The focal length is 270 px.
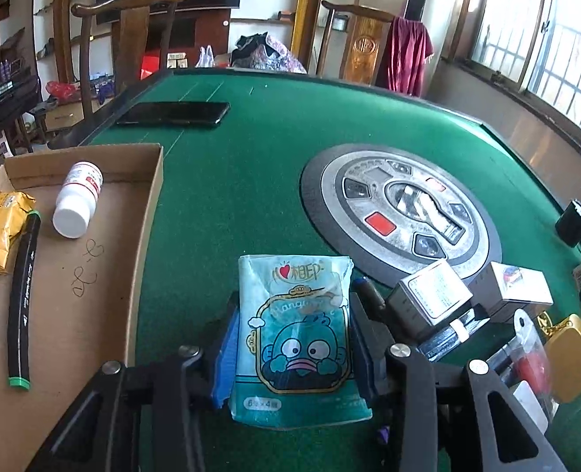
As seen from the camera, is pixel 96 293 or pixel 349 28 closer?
pixel 96 293

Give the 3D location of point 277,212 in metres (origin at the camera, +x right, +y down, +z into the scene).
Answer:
(-0.010, -0.019, 0.218)

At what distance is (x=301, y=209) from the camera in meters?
0.224

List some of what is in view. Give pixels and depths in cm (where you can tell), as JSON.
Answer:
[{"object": "black marker", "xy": [24, 304]}, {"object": "yellow case", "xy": [570, 361]}, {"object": "cartoon fish", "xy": [297, 326], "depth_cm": 9.9}, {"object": "white bottle", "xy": [76, 202], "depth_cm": 14.5}, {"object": "cardboard tray", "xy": [76, 282], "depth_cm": 13.7}, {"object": "yellow packet", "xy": [1, 216]}]

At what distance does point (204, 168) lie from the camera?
24.8 cm

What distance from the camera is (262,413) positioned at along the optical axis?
0.083 metres

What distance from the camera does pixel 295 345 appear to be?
3.77 inches

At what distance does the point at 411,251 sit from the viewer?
0.204m

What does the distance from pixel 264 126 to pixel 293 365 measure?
0.979ft

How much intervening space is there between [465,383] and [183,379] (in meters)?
0.082

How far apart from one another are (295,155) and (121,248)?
19.5 cm

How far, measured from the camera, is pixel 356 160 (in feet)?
0.960

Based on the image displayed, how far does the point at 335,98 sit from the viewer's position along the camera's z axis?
44.7 cm

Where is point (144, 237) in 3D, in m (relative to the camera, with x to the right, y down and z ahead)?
(-0.090, 0.001, 0.151)

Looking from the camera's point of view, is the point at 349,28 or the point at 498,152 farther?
the point at 349,28

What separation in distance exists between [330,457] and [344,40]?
7.111ft

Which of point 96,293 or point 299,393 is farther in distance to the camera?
point 96,293

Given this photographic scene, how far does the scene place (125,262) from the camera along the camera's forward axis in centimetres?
15.8
